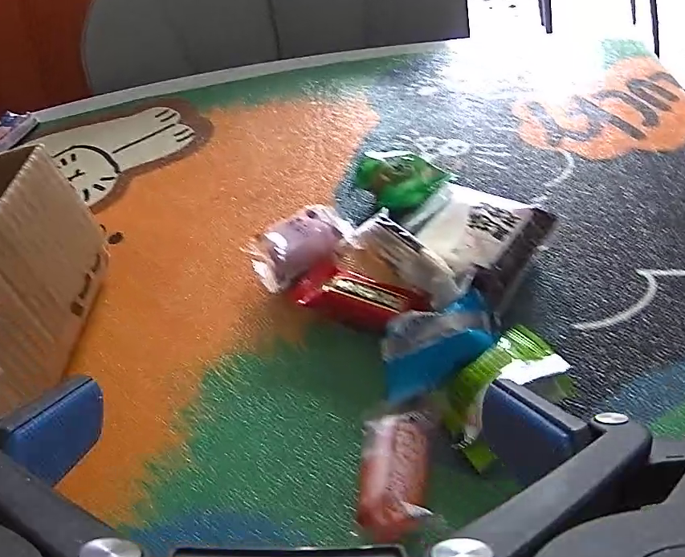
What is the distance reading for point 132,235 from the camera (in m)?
0.396

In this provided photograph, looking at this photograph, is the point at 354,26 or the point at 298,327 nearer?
the point at 298,327

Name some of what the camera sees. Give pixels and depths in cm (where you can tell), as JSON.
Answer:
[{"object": "red-orange packet", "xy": [396, 468], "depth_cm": 22.7}, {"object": "green packet", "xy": [496, 369]}]

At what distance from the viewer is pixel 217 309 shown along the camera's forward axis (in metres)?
0.334

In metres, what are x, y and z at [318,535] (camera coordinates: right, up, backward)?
(-0.008, -0.107, -0.234)

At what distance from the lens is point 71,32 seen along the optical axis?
825 mm

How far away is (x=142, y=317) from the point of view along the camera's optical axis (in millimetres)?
340

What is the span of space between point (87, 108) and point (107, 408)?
38.9cm

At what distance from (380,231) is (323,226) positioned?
0.136ft

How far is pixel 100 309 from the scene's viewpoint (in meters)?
0.351

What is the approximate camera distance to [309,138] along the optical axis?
1.420 feet

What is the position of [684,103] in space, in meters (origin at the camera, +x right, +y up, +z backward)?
(0.257, 0.124, -0.379)

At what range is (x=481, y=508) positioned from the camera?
228 millimetres

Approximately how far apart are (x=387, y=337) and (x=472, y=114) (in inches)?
8.53

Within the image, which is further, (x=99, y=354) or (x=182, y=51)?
(x=182, y=51)

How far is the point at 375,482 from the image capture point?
22.4 cm

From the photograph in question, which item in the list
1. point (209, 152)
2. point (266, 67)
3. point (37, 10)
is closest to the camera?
point (209, 152)

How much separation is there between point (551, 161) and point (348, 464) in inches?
9.10
